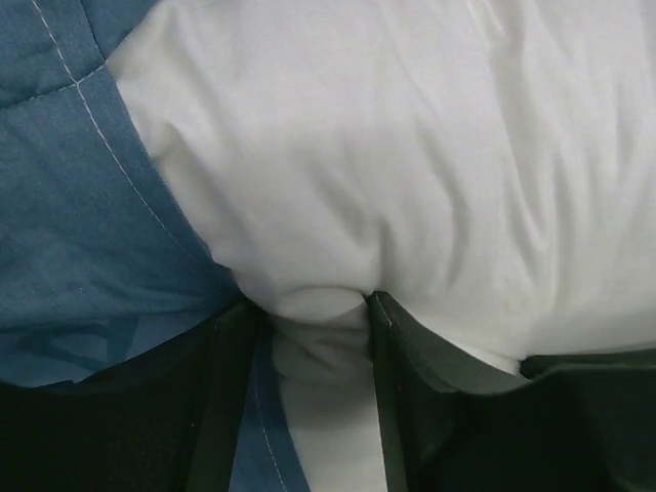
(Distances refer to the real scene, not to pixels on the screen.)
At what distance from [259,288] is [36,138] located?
0.08 m

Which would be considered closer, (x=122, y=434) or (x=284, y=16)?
(x=122, y=434)

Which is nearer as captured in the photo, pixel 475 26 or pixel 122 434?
pixel 122 434

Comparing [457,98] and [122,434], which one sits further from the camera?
[457,98]

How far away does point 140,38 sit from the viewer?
0.392 ft

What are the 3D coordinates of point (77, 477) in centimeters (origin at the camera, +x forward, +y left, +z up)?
(4.8, 3.1, -2.7)

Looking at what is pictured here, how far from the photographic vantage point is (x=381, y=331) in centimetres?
11.4

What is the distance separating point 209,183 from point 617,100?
0.16 meters

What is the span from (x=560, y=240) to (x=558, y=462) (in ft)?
0.48

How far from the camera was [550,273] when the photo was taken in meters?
0.16

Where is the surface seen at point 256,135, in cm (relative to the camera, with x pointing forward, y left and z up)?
(12.3, 2.3, 3.6)

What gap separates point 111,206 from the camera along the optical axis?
122 mm

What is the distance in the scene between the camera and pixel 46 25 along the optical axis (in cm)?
11.1

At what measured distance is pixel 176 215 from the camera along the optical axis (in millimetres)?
124

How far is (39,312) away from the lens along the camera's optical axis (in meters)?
0.12

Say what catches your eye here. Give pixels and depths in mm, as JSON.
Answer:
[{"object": "white pillow", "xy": [410, 155], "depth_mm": 137}, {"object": "blue pillowcase", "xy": [73, 226], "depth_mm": 122}]

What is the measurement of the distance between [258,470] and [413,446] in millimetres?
91

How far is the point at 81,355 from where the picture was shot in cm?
13.5
